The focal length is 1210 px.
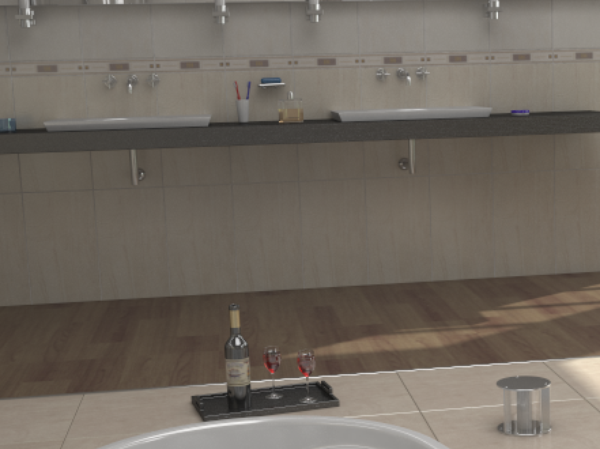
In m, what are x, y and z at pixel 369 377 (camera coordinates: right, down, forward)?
(0.23, 0.50, 3.92)

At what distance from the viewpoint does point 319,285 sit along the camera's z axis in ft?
18.6

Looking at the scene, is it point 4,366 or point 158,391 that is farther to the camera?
point 4,366

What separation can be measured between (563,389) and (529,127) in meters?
1.77

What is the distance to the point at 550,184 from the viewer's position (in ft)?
18.6

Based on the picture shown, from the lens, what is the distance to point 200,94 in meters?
5.52

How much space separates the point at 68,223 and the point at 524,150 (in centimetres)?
211

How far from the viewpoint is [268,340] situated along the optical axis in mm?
4568

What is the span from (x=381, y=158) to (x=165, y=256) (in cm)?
108

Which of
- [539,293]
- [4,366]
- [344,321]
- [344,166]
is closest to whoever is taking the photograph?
[4,366]

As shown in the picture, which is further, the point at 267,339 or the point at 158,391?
the point at 267,339

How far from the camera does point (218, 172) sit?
5.57m

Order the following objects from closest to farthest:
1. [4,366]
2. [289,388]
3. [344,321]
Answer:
[289,388], [4,366], [344,321]

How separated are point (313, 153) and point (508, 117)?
3.13ft

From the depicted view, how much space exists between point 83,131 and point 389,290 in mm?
1512

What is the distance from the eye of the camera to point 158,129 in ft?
16.5

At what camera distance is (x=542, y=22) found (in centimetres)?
558

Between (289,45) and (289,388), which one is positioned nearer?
(289,388)

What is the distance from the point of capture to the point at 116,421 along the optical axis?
3586 mm

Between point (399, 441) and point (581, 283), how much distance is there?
2457 mm

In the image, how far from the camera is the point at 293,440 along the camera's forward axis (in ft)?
11.2

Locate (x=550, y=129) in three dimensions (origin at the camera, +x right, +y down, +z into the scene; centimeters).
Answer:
(108, -41, 514)

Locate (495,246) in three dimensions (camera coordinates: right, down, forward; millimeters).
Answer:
(930, 105, 5689)
